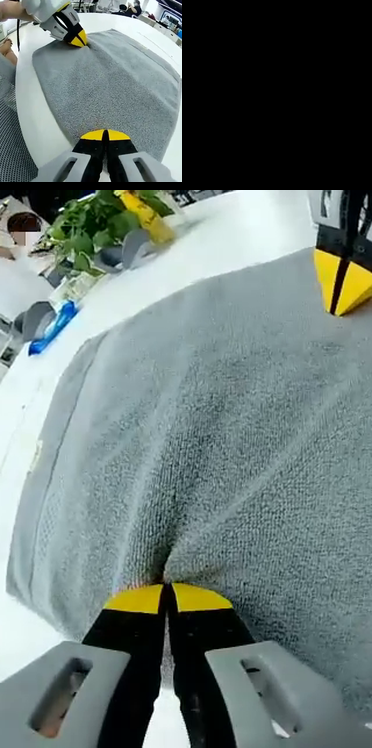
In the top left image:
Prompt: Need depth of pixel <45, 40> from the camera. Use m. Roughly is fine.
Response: 0.24 meters

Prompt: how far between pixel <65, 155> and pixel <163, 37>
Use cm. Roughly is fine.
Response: 94 centimeters

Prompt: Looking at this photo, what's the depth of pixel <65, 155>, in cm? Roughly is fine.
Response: 6 centimeters

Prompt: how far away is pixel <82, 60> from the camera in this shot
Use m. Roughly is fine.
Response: 0.19 meters

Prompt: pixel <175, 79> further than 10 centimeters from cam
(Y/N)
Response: Y

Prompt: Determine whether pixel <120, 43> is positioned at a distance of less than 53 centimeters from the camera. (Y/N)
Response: Y

